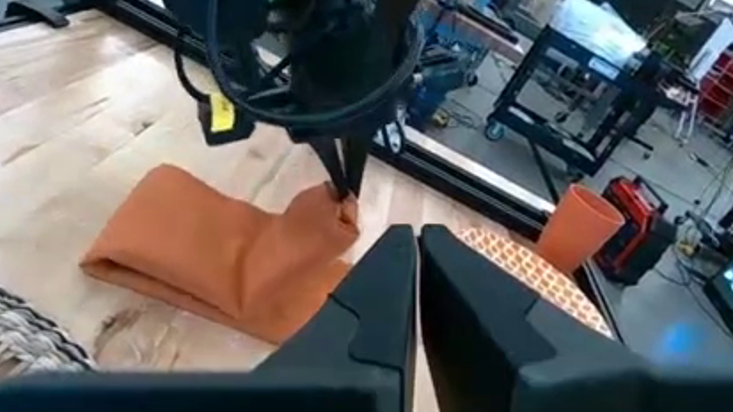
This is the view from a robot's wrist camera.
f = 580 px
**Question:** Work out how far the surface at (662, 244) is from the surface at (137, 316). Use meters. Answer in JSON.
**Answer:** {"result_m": 3.016}

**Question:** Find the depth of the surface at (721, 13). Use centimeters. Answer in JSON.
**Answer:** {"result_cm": 438.6}

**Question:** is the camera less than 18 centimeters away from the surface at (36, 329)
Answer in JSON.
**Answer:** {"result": false}

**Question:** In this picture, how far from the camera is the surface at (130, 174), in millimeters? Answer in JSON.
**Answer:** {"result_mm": 488}

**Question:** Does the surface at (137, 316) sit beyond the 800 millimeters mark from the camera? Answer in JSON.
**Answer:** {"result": false}

